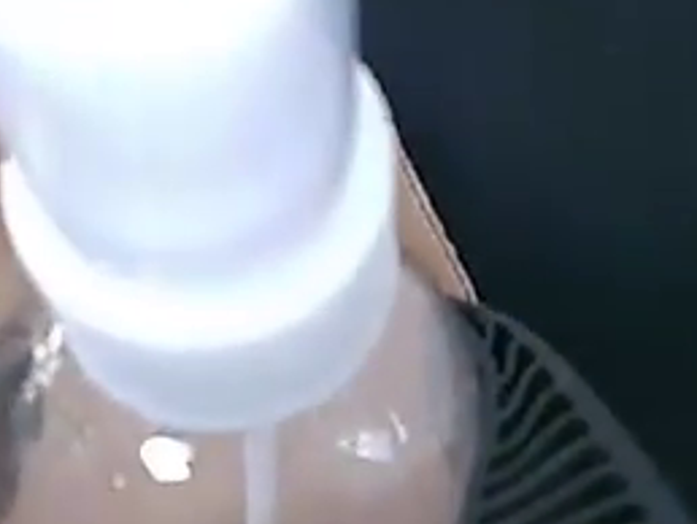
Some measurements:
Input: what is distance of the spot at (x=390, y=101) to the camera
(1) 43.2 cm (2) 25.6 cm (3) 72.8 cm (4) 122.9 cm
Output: (2) 25.6 cm
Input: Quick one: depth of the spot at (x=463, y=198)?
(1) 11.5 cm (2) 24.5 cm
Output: (2) 24.5 cm
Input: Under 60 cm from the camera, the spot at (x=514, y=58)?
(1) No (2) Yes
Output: (2) Yes
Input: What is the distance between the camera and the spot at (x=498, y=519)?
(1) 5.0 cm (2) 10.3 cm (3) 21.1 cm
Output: (2) 10.3 cm
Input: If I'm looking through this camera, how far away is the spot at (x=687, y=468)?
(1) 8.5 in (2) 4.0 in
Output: (1) 8.5 in
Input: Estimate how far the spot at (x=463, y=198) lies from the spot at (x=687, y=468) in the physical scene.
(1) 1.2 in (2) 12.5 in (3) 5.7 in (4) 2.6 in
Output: (4) 2.6 in
